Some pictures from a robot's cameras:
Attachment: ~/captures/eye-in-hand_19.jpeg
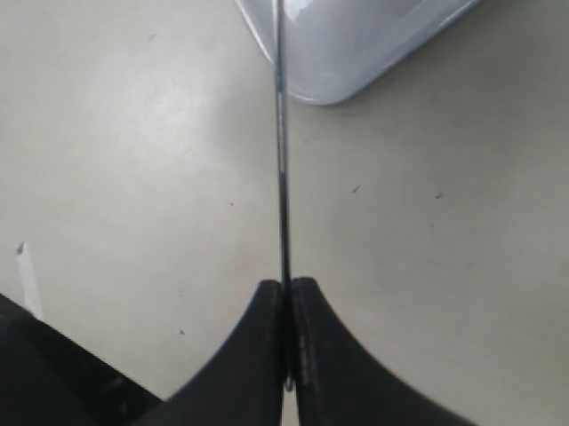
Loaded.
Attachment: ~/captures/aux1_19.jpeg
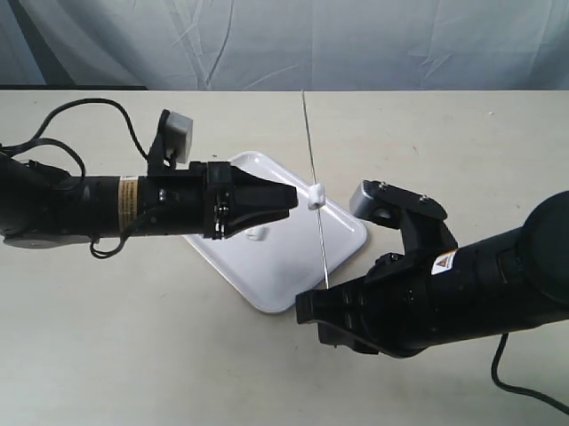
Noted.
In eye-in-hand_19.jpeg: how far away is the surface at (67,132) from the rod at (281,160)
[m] I get 0.193 meters.
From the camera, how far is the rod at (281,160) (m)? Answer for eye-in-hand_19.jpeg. Maybe 0.239 meters.
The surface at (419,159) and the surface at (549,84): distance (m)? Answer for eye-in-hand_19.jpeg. Somewhere around 0.058 meters.
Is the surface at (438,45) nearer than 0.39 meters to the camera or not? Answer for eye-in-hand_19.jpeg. yes
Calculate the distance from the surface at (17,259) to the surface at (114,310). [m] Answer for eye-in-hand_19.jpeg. That's roughly 0.127 meters.
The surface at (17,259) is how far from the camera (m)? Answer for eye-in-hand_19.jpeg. Roughly 0.376 meters from the viewpoint.
